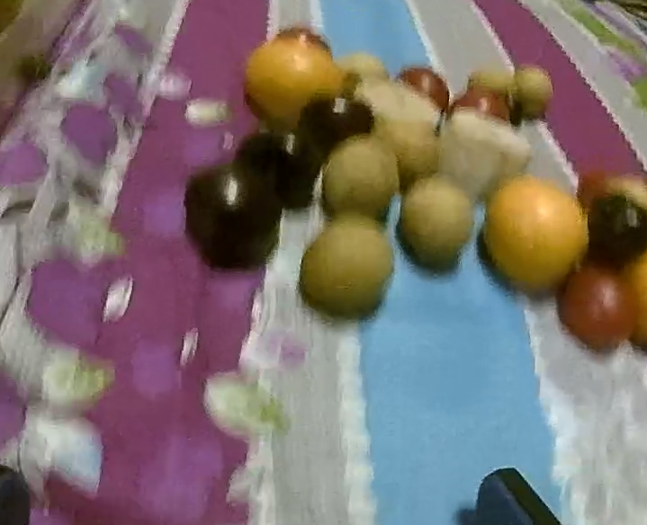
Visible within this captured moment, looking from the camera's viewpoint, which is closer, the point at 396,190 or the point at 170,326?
the point at 170,326

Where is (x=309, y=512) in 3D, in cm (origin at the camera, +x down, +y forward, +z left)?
(5.4, 11.2, 0.2)

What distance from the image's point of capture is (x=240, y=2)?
10.93 inches

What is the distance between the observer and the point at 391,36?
29.3cm

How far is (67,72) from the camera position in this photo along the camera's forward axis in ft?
0.54

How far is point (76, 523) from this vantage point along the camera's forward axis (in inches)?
3.72

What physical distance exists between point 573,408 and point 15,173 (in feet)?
0.57

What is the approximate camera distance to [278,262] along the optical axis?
6.17 inches

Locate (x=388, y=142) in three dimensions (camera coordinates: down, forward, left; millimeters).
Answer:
(-40, 181, -22)

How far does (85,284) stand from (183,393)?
0.04 meters

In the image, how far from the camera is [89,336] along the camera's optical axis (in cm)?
12.2

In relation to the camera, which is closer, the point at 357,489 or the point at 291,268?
the point at 357,489

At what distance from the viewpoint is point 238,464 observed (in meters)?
0.12

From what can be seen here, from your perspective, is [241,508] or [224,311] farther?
[224,311]

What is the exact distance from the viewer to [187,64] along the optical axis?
0.22m

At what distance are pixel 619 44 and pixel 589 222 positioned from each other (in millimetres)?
341

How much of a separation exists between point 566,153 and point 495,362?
14.9cm
